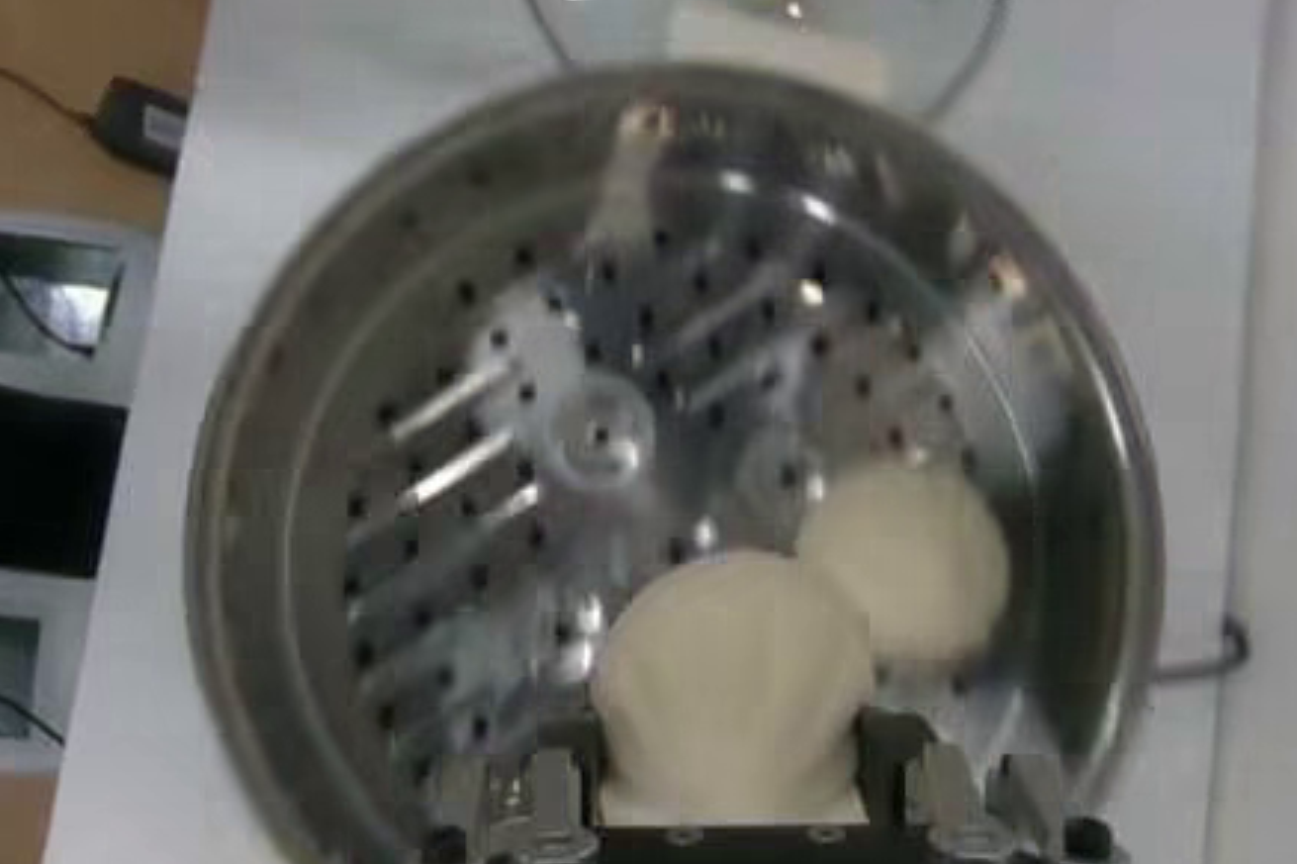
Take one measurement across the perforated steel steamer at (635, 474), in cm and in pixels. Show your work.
Physical size: about 28.9 cm
Edge pixels: (190, 561), (1123, 380)
Apparent size = sqrt((1123 - 190)^2 + (561 - 380)^2) = 950 px
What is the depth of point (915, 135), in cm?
31.0
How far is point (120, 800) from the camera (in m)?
0.478
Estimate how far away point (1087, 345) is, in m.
0.311
